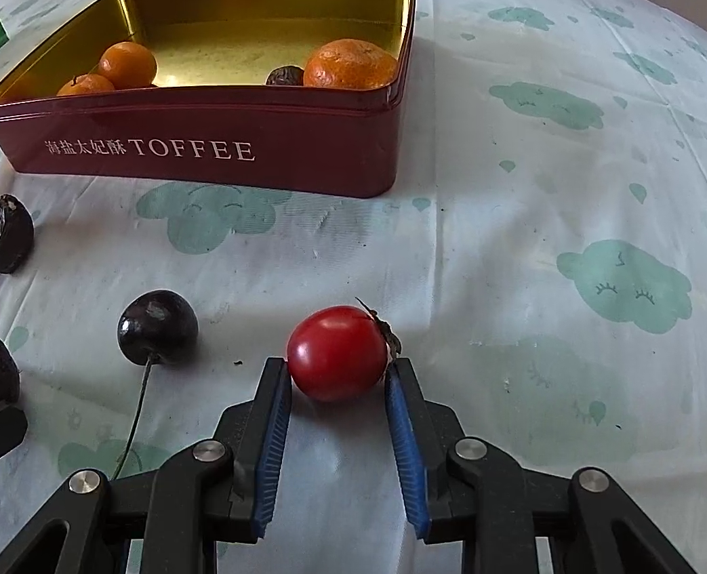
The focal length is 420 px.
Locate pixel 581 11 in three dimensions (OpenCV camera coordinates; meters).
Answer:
(0.238, -0.276, 0.311)

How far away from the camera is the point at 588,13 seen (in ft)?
1.013

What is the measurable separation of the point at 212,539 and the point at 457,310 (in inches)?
4.26

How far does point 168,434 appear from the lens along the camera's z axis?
121 millimetres

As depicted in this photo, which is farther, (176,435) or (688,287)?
(688,287)

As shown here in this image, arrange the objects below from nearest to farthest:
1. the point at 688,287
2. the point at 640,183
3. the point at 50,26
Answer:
1. the point at 688,287
2. the point at 640,183
3. the point at 50,26

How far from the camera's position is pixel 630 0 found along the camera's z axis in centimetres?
36.0

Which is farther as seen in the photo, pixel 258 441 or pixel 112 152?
pixel 112 152

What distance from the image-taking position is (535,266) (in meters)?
0.153

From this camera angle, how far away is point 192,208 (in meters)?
0.168

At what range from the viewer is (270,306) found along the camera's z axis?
0.145m

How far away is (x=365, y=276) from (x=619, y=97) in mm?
230

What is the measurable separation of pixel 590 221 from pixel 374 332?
0.120 m

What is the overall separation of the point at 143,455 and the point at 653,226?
0.773 feet

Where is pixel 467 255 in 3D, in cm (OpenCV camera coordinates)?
(4.3, -1.2, 15.5)

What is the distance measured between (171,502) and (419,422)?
55 mm

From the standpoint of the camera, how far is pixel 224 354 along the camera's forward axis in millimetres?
135

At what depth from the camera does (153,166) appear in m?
0.171

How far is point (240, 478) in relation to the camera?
0.073 m

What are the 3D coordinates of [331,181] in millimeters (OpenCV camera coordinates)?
(-9, -43, 165)

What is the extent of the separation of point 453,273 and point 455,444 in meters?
0.080

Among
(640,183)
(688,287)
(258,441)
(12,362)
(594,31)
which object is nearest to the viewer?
(258,441)

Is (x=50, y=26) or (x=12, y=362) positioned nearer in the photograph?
(x=12, y=362)
